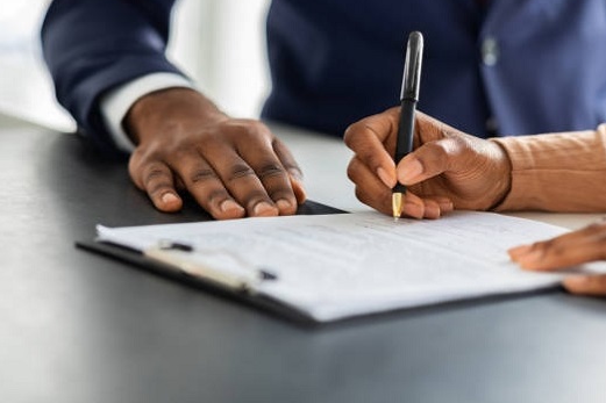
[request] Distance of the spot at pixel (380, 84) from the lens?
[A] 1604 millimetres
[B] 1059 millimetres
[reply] A
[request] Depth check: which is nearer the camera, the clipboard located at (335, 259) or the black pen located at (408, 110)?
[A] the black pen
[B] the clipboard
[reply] B
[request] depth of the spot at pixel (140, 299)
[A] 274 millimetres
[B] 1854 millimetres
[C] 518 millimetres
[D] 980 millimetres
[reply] D
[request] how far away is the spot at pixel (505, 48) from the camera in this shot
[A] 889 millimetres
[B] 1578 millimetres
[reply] B
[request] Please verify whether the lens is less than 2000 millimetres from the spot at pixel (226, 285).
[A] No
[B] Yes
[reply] B
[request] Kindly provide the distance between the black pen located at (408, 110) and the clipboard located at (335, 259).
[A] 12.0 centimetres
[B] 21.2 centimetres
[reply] B
